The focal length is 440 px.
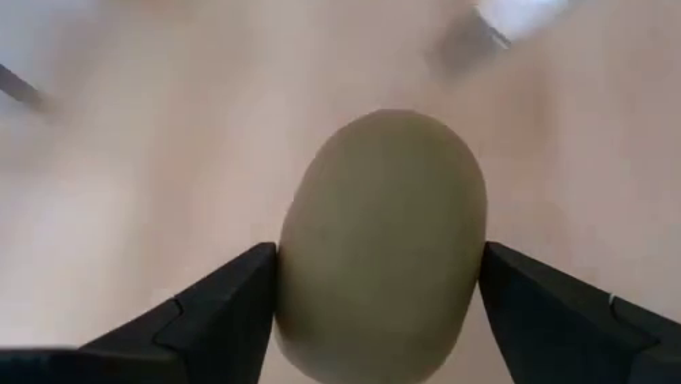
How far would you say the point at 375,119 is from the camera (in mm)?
105

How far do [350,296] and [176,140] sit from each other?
16.4 cm

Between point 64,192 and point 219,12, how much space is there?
5.17 inches

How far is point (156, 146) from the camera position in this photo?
0.226 meters

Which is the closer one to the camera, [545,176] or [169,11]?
[545,176]

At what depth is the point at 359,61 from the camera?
0.210 metres

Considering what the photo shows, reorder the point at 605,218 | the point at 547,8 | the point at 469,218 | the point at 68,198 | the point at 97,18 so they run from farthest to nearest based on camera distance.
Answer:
the point at 97,18, the point at 68,198, the point at 547,8, the point at 605,218, the point at 469,218

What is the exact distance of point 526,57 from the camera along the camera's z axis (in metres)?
0.184

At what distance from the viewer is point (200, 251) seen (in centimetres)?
19.3

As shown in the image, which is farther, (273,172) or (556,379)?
(273,172)

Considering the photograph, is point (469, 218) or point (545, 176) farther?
point (545, 176)

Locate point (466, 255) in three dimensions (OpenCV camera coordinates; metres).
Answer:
(0.028, 0.014, 0.096)

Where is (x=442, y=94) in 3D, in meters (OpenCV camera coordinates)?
(0.044, -0.042, 0.189)

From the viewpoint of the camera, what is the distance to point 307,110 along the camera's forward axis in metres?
0.207

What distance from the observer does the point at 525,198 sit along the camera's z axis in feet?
0.528

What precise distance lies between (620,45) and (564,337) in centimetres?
15.1

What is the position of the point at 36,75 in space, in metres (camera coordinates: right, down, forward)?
(-0.199, -0.076, 0.285)

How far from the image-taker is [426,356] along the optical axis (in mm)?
95

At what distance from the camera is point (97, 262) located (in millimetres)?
207

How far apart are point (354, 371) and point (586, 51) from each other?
15.9 centimetres

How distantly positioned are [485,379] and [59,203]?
22.1 centimetres

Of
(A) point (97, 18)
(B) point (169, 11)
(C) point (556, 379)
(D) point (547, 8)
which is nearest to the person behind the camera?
(C) point (556, 379)

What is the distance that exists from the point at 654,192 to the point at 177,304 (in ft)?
0.510
